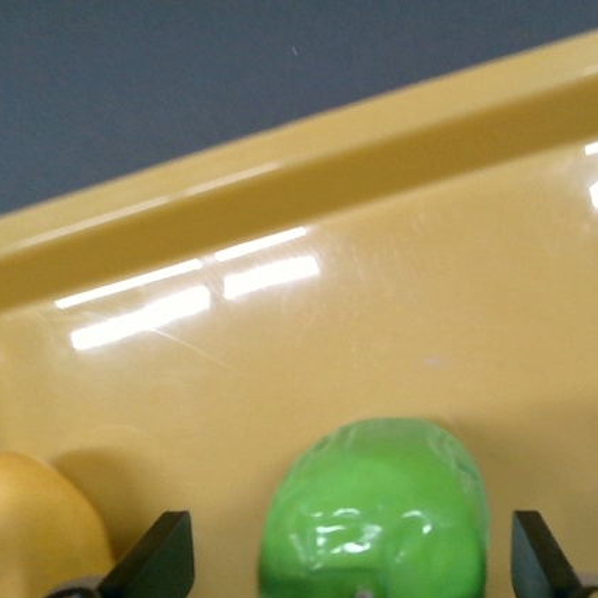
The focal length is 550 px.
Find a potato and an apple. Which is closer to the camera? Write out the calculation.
Potato: pixel (3, 541), depth ≈ 15.5 cm
Apple: pixel (374, 541), depth ≈ 12.7 cm
Comparison: 12.7 < 15.5
Closer: apple
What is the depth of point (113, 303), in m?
0.205
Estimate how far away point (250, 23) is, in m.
0.203
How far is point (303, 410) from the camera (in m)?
0.197
